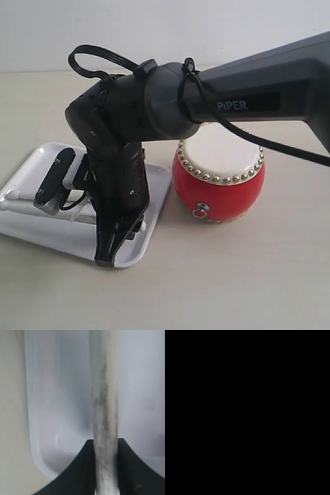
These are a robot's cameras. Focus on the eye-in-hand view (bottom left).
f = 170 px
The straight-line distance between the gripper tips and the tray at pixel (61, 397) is 5 centimetres.
